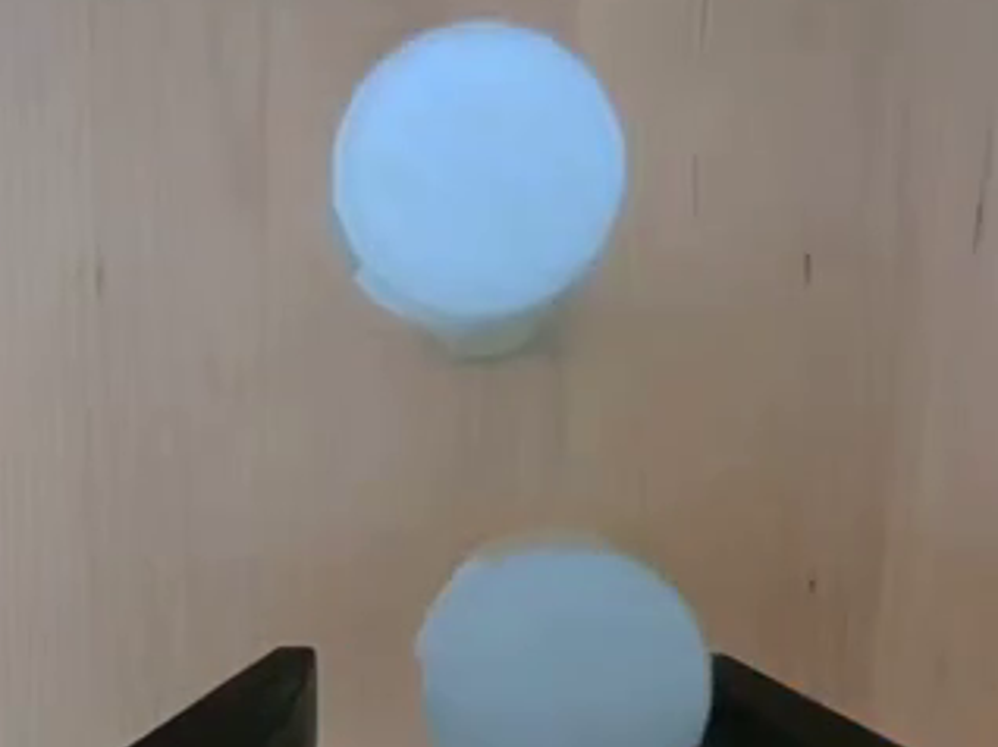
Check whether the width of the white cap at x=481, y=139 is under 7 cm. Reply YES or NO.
YES
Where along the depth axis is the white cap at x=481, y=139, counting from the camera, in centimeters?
I'd say 9.2 cm.
